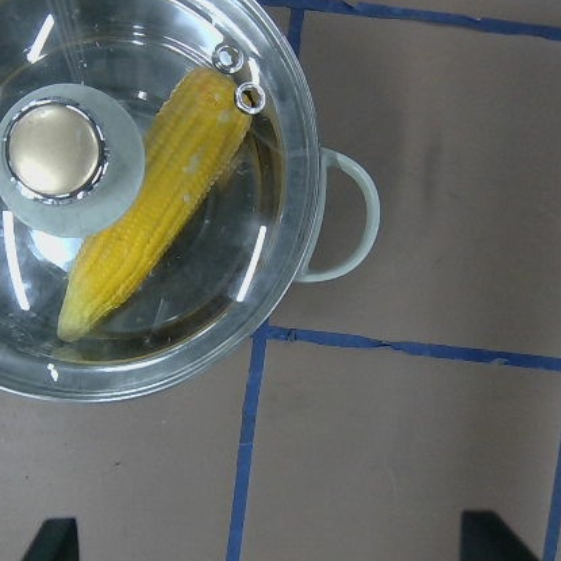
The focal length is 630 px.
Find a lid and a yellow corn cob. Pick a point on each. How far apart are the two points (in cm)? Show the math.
Lid: pixel (41, 216), depth ≈ 28.4 cm
Yellow corn cob: pixel (199, 129), depth ≈ 35.9 cm
Gap across the image ≈ 9.2 cm
Depth gap = 35.9 - 28.4 = 7.5 cm
Distance = sqrt(gap across the image^2 + depth gap^2) = sqrt(9.2^2 + 7.5^2) = 11.9 cm
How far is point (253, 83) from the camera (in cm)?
32.7
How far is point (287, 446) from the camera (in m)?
0.466
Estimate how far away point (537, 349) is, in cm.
46.5
